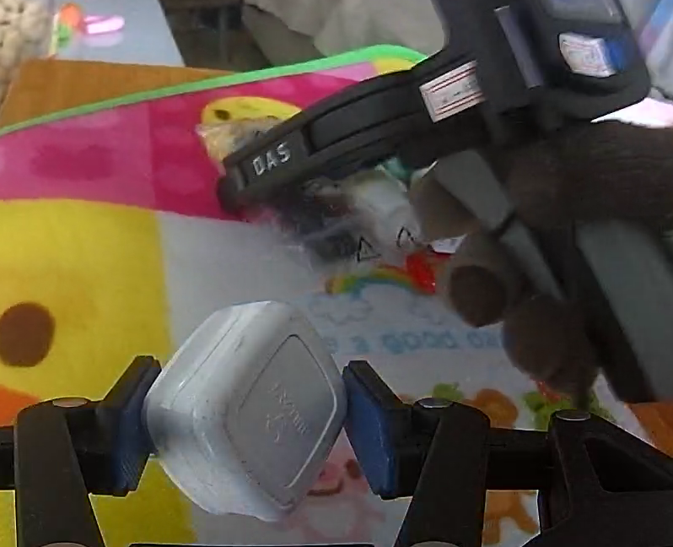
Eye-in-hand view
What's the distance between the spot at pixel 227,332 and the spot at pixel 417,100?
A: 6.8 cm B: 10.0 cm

B

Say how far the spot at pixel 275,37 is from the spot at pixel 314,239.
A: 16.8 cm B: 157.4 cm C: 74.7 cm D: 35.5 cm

B

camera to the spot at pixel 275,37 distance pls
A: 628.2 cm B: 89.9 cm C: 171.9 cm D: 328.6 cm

C

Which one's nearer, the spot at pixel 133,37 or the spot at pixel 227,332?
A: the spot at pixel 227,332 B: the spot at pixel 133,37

A

